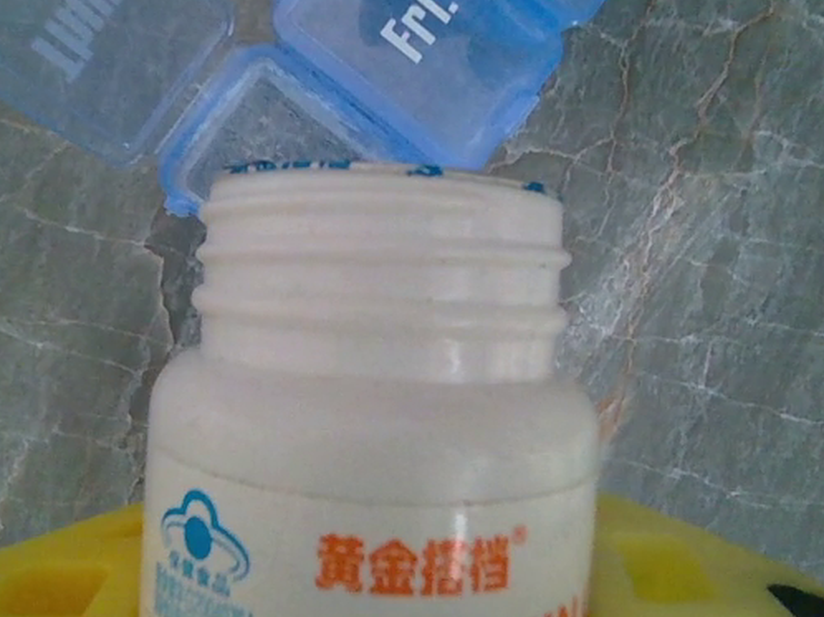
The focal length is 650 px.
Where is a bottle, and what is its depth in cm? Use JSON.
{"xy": [373, 460], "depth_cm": 5.1}
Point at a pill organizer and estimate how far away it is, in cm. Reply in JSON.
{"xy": [427, 4], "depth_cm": 9.5}
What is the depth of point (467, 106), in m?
0.099
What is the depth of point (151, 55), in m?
0.085
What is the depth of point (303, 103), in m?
0.098
